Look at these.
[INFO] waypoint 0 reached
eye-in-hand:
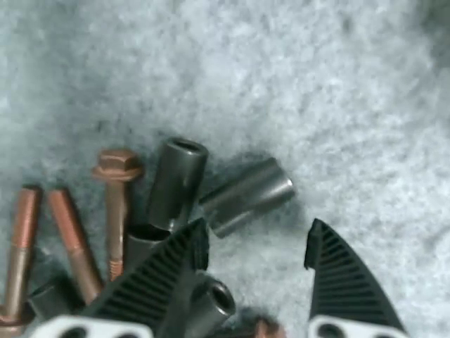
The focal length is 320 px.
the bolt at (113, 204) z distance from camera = 13.1 cm
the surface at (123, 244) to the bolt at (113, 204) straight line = 1.8 cm
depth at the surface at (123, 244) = 13.4 cm
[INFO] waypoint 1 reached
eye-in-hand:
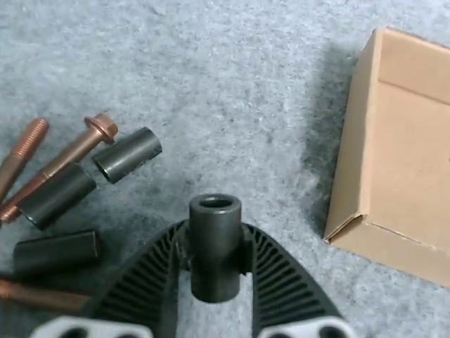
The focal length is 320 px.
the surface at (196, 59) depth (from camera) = 23.4 cm
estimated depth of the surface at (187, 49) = 23.8 cm
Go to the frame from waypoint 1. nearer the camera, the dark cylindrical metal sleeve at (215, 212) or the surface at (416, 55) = The dark cylindrical metal sleeve at (215, 212)
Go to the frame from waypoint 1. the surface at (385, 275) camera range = 17.3 cm
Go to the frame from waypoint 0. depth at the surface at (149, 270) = 9.6 cm
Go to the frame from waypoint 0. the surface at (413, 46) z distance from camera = 11.0 cm
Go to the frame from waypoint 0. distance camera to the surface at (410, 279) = 12.8 cm
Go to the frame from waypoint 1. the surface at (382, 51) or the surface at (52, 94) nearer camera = The surface at (52, 94)
